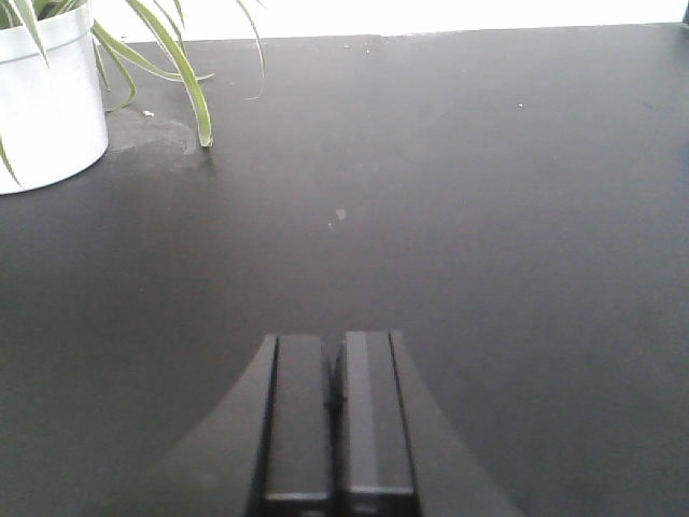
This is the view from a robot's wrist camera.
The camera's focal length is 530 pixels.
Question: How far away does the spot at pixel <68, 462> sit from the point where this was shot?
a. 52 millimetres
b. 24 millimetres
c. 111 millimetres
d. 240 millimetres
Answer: d

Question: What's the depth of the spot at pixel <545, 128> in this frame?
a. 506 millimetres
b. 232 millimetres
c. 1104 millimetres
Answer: a

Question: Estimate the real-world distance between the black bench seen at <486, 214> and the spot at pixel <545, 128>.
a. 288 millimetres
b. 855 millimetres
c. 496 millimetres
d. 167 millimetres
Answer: d

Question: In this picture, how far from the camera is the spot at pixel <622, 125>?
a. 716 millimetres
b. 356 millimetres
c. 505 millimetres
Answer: c

